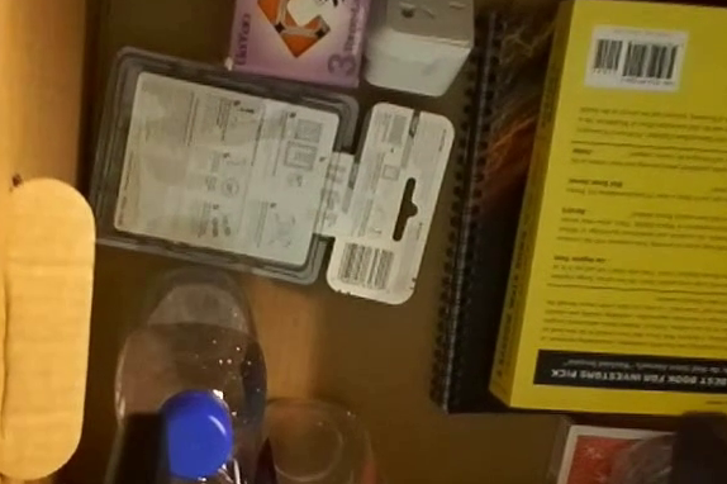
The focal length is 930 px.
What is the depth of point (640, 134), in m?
0.46
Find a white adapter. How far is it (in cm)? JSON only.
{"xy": [421, 22], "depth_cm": 42.3}
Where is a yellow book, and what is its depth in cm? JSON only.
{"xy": [666, 207], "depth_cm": 47.0}
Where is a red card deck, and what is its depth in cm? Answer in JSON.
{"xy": [592, 475], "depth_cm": 54.3}
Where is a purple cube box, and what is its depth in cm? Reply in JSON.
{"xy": [303, 4], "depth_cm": 40.9}
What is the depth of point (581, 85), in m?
0.45
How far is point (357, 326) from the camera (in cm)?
52.0
